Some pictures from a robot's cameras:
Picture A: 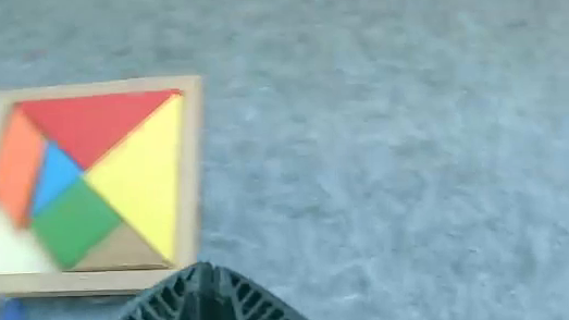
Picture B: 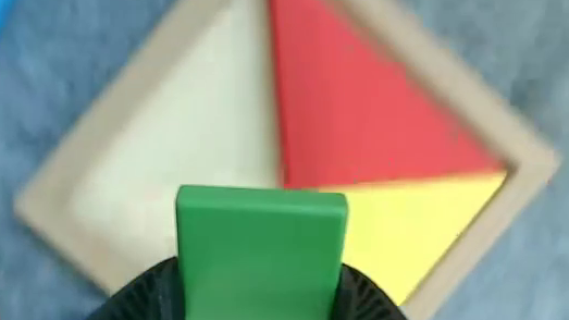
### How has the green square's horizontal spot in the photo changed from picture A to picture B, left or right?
right

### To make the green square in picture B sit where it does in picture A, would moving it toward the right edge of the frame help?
no

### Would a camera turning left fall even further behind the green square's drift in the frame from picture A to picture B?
yes

